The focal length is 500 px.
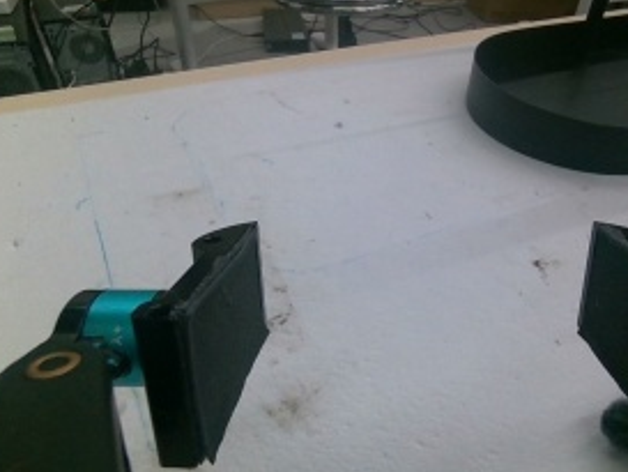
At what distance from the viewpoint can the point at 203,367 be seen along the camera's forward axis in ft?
0.262

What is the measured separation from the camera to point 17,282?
0.709 ft

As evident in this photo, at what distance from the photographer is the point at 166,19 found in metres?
2.183

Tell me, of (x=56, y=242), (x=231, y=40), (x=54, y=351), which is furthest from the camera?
(x=231, y=40)

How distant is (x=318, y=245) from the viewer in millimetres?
228

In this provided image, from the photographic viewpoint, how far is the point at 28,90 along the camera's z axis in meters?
1.266

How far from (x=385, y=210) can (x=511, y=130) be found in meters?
0.103

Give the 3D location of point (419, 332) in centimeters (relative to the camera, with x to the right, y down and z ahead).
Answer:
(4.1, 3.7, 18.6)

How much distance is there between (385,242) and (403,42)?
10.93 inches

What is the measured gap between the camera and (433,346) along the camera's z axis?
0.181m

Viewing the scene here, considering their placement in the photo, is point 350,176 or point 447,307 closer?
point 447,307

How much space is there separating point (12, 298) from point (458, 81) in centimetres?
31.1

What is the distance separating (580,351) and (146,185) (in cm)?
21.8

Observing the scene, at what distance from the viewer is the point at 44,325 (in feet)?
0.649

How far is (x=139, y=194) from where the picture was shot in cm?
26.2

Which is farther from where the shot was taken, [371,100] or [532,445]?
[371,100]

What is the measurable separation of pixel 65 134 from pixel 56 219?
0.084 meters

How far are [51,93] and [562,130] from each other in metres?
0.324

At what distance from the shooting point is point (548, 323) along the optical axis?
0.187 m

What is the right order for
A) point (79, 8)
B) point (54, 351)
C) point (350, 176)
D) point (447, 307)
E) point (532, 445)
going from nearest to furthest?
point (54, 351), point (532, 445), point (447, 307), point (350, 176), point (79, 8)

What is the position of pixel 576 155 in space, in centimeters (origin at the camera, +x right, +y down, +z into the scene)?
(14.9, -4.6, 26.6)

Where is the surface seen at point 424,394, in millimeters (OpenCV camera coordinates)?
(38, 55, 166)
